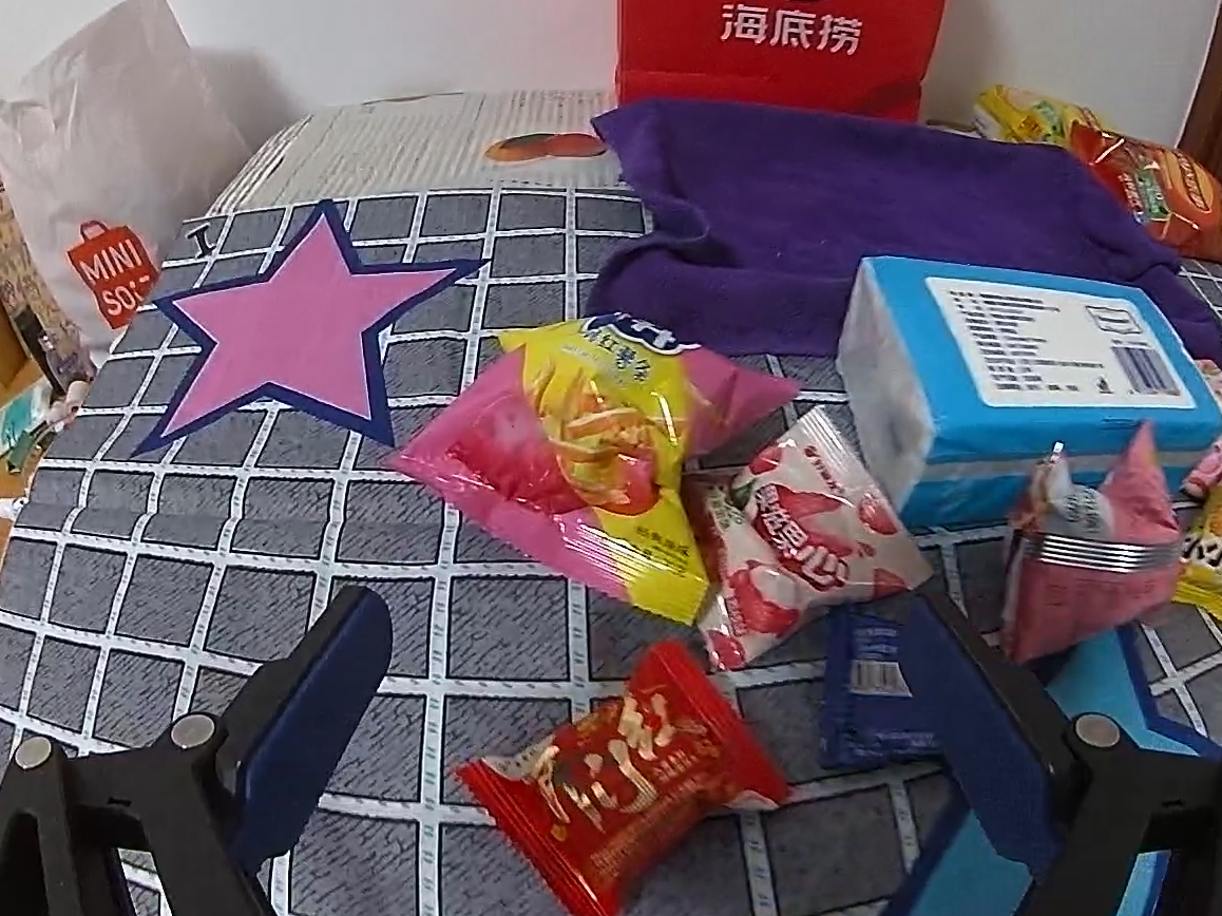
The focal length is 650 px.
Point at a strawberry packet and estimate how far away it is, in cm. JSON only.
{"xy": [570, 439], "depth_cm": 17.7}
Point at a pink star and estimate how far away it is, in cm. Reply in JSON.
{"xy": [294, 335], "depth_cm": 27.3}
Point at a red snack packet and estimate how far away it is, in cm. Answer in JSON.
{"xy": [599, 797], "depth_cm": 13.4}
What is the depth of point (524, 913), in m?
0.125
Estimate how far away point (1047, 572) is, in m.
0.169
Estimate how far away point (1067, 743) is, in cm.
6.1
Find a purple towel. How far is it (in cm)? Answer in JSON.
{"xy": [769, 206], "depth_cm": 35.7}
